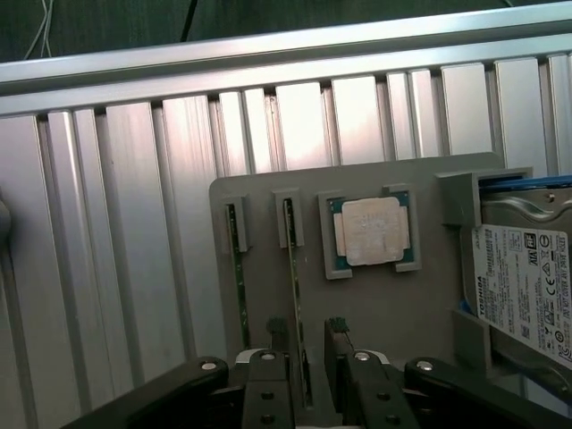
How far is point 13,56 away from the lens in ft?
3.414

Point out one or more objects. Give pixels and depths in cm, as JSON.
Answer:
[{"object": "silver hard drive", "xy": [527, 286], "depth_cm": 17.5}, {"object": "CPU", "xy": [371, 231], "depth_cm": 23.0}, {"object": "grey holder", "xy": [393, 304], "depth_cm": 24.5}]

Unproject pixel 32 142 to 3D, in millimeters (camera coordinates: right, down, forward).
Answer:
(-177, -54, 244)

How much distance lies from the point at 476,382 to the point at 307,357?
6.57 inches

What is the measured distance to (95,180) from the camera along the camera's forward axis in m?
0.247

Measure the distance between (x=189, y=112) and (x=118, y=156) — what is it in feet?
0.193

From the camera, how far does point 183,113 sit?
24.7 centimetres

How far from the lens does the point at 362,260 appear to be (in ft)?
0.758

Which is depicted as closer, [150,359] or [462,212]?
[462,212]

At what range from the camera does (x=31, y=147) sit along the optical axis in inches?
9.60

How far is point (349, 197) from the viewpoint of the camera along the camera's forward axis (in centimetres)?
24.2

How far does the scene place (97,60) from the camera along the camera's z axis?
24.3cm

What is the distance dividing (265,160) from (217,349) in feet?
0.454

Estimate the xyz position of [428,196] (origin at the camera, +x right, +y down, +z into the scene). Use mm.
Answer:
(100, -16, 245)

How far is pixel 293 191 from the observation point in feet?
0.719

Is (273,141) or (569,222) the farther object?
(273,141)

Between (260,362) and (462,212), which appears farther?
(462,212)

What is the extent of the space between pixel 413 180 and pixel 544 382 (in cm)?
13.6
